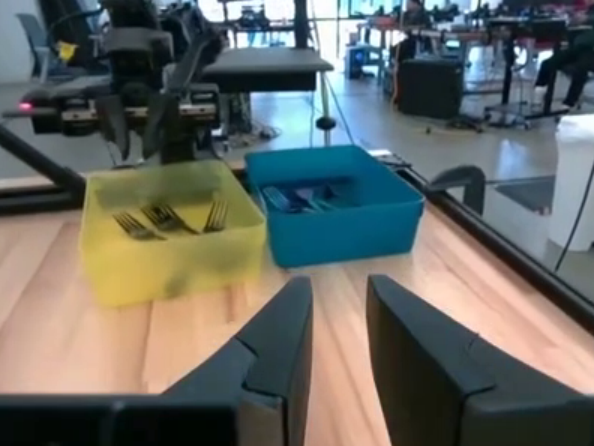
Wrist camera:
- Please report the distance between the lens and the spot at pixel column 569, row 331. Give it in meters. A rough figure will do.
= 0.44
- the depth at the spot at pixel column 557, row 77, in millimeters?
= 4579
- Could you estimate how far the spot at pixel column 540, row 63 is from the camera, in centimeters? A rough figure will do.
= 433
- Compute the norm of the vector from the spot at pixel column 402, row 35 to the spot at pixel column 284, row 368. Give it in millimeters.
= 5412
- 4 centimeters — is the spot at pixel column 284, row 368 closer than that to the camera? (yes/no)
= No.
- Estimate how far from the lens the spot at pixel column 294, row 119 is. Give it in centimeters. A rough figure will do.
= 419
